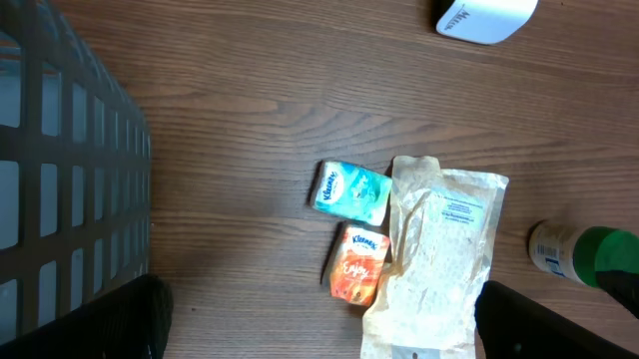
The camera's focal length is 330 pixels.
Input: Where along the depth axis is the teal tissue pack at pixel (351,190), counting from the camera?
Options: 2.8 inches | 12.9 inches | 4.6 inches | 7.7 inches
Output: 12.9 inches
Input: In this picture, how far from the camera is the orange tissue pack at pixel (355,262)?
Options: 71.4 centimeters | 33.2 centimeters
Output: 33.2 centimeters
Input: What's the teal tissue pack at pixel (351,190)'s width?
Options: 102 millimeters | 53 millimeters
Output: 53 millimeters
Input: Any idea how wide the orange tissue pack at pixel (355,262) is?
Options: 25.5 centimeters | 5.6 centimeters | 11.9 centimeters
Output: 5.6 centimeters
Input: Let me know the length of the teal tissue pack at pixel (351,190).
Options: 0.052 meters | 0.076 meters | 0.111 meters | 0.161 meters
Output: 0.076 meters
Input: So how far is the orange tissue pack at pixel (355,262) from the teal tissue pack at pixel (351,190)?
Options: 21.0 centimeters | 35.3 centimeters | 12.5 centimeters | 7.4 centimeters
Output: 7.4 centimeters
